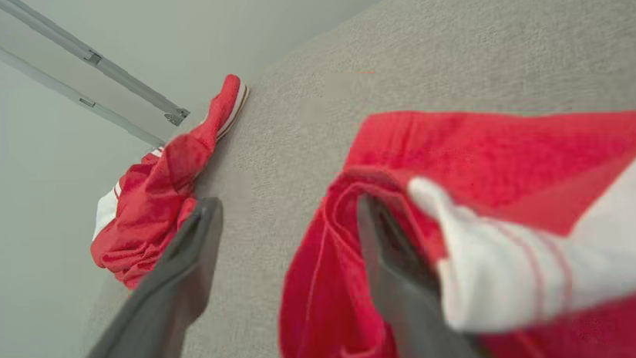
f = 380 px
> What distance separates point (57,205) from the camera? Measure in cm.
68.3 cm
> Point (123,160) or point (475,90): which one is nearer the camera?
point (475,90)
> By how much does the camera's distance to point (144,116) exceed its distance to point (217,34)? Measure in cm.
16.0 cm
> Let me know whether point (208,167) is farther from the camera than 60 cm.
no
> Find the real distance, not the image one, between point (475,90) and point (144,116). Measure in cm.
81.8 cm
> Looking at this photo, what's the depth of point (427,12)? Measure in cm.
28.1 cm
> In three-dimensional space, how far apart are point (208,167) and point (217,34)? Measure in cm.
40.4 cm
